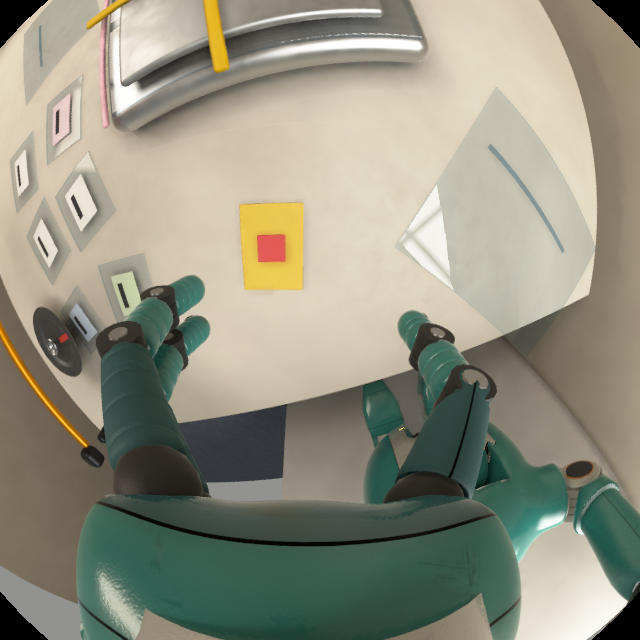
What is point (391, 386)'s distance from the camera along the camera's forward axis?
1.18 meters

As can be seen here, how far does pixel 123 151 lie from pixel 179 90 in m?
0.15

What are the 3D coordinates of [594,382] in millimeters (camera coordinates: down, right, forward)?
(223, 981, 496)

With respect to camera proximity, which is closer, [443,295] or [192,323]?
[192,323]

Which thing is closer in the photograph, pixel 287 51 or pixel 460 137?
pixel 287 51

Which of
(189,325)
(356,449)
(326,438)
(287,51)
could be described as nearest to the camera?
(189,325)

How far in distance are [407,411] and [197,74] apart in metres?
1.22

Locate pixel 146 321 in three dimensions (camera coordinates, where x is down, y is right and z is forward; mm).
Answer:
(1, -61, 74)

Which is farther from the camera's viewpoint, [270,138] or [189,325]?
[270,138]

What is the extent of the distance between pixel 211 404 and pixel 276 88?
587 millimetres

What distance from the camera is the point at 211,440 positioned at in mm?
1661

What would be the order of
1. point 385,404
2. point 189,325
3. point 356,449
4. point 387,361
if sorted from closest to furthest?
point 189,325
point 387,361
point 385,404
point 356,449

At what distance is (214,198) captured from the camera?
1.008 ft

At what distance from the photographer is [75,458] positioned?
898 mm

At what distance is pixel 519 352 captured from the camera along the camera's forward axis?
1003 millimetres

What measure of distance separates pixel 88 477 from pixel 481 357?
2.52m

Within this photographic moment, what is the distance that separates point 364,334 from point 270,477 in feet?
7.03

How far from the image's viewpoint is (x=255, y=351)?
1.419 feet

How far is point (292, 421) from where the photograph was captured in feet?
3.86

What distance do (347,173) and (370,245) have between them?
0.360 feet

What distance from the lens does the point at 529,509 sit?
0.741ft

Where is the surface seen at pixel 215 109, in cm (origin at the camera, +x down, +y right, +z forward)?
(-29.1, -14.4, 24.2)

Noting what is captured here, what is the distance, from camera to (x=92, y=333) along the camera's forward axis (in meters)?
0.39
